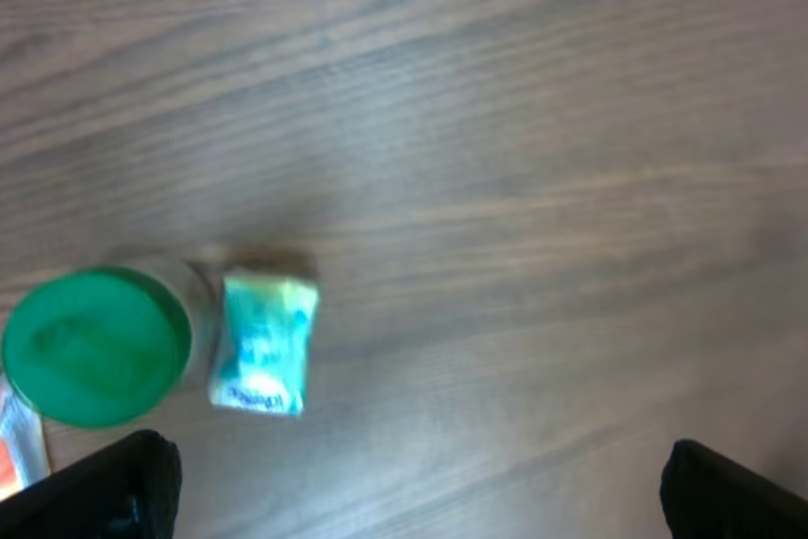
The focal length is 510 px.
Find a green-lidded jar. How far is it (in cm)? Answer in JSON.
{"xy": [108, 333], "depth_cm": 20.3}
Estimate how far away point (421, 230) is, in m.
0.31
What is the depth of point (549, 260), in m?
0.33
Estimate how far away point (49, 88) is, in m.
0.26
